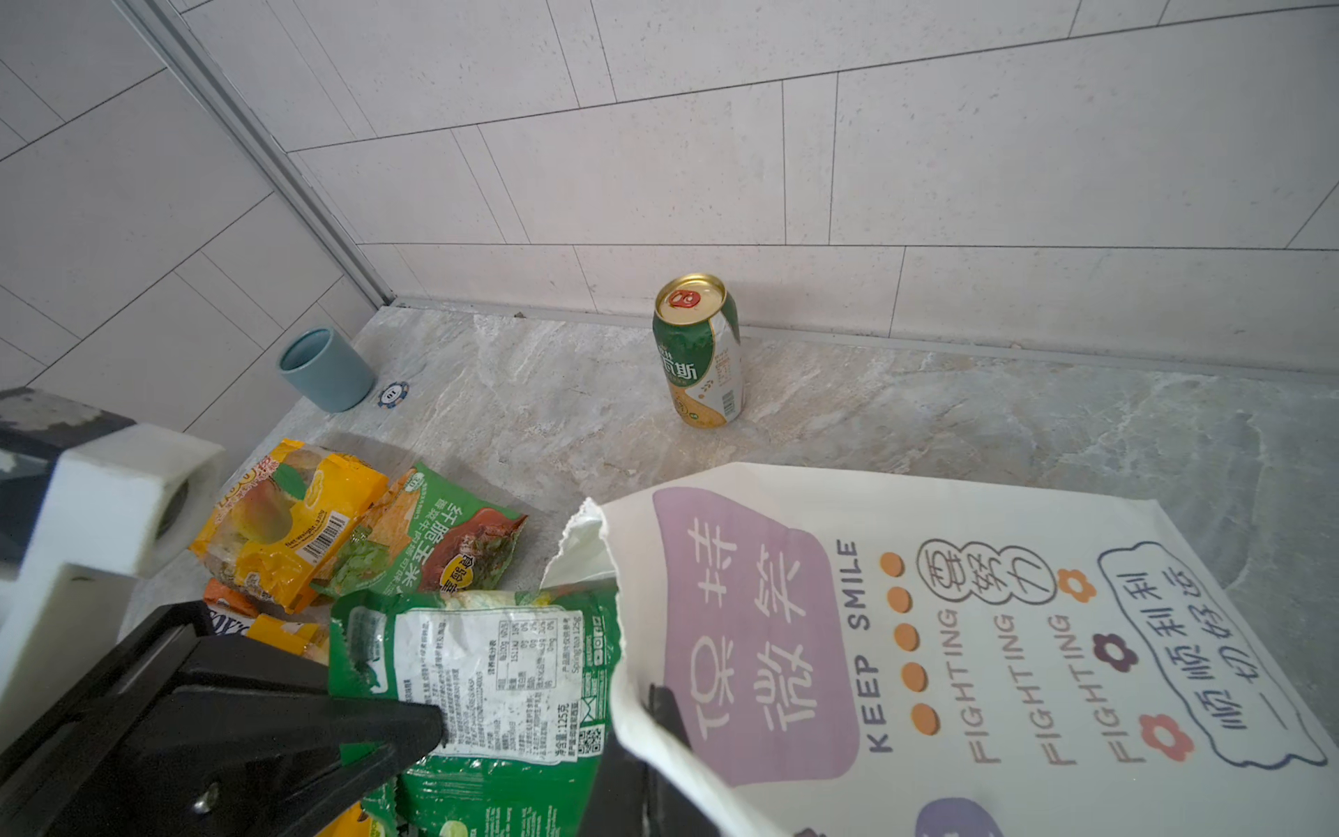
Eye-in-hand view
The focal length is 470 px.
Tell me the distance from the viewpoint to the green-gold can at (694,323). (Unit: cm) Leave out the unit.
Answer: 33.7
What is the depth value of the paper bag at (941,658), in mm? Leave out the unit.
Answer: 156
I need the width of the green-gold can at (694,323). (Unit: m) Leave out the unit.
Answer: 0.061
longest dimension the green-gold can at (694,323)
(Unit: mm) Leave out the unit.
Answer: 119
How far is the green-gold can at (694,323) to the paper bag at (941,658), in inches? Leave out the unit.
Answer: 9.6
